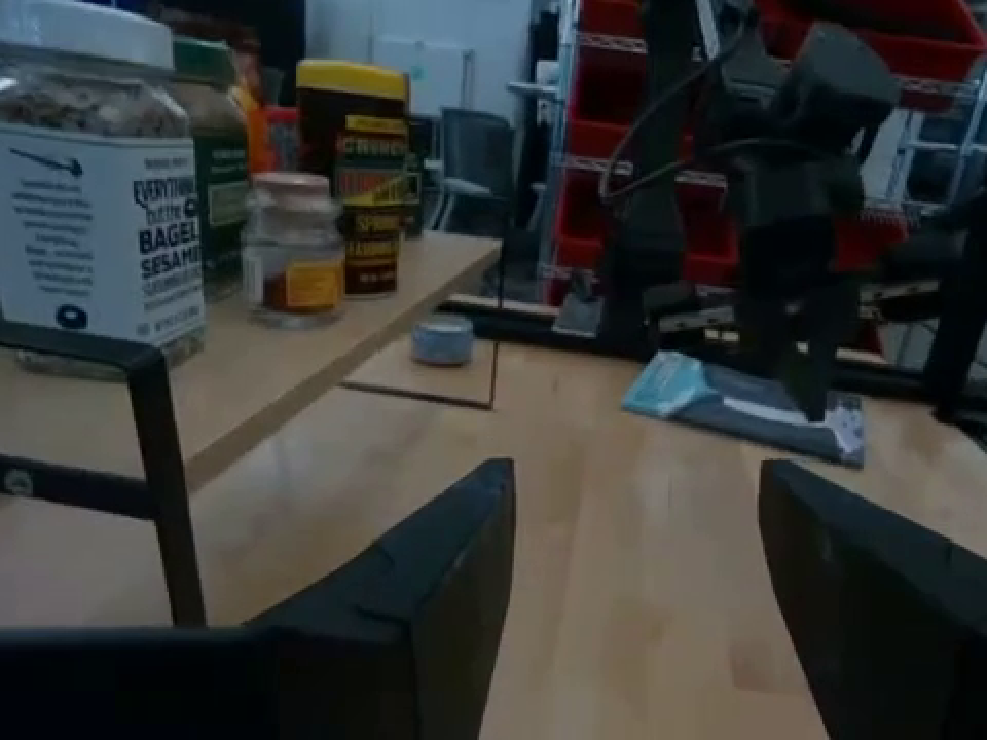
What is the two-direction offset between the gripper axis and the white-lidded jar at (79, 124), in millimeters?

Aligning the claw with the white-lidded jar at (79, 124) in gripper coordinates takes 149 mm left and 59 mm up.

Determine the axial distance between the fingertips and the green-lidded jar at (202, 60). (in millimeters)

Along where the gripper points, the separation between its tips and the green-lidded jar at (202, 60) is 200 mm.

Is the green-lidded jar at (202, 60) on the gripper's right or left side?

To grasp the green-lidded jar at (202, 60), the jaws have to slide left.

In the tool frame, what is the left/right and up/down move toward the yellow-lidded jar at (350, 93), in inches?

Aligning the claw with the yellow-lidded jar at (350, 93) in gripper coordinates takes 4.5 in left and 2.9 in up.

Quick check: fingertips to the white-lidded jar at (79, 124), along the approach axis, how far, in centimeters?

For the fingertips to be even with the white-lidded jar at (79, 124), the arm must advance 9.7 cm.

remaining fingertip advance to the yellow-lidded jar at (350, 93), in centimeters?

Moving straight along its axis, the tool tip reaches the level of the yellow-lidded jar at (350, 93) after 22.2 cm.

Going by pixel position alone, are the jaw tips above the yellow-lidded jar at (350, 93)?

No.

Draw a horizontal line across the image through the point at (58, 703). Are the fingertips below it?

No.

